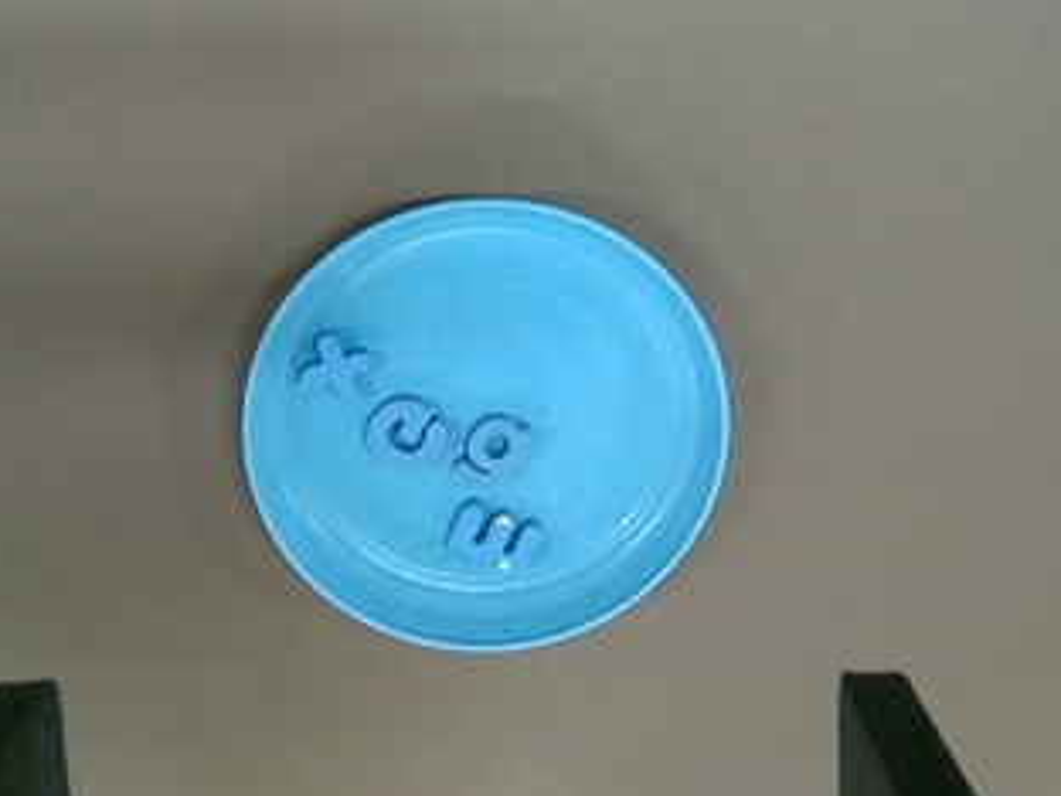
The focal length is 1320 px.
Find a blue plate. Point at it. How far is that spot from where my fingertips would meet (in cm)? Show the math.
Where the fingertips would meet: at (451, 699), depth ≈ 16.4 cm
Blue plate: at (487, 386), depth ≈ 55.0 cm
Ahead = object depth − fingertip depth = 55.0 − 16.4 = 38.6 cm
Right of the fingertips ≈ -1.0 cm
Down from the fingertips ≈ 1.0 cm
Total distance = √(ahead² + right² + down²) = √(38.6² + (-1.0)² + 1.0²) = 38.6 cm
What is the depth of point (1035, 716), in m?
0.61
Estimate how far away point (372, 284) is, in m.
0.53
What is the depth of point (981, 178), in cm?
54.4
